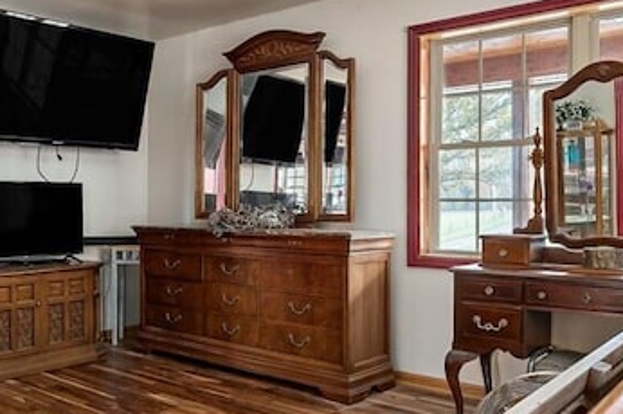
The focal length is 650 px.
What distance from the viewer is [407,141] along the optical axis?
13.6ft

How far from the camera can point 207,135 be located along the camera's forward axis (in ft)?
16.6

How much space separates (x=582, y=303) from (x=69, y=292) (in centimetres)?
319

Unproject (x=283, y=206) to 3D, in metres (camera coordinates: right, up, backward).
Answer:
(-0.20, 0.01, -4.55)

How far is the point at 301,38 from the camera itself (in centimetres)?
446

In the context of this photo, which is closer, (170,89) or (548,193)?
(548,193)

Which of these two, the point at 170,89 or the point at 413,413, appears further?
the point at 170,89

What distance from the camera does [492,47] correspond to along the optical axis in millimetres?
3958

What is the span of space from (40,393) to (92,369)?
58 centimetres

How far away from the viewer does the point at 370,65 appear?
429 centimetres

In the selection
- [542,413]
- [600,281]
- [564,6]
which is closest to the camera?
[542,413]

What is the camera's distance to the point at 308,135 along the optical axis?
14.6ft

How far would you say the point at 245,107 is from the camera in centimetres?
480

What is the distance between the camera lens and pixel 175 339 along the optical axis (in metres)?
4.54

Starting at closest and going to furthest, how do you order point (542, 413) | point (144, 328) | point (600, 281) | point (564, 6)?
point (542, 413)
point (600, 281)
point (564, 6)
point (144, 328)

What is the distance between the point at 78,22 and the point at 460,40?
114 inches

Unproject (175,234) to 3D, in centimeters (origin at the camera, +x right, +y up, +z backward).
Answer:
(-96, -20, -452)

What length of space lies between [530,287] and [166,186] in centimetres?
320

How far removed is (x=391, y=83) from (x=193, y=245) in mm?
1695

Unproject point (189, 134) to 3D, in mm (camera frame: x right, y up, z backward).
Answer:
(-1000, 598, -5265)

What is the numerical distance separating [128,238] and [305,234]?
2118 millimetres

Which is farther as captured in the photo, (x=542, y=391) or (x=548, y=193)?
(x=548, y=193)

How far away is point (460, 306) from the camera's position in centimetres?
346
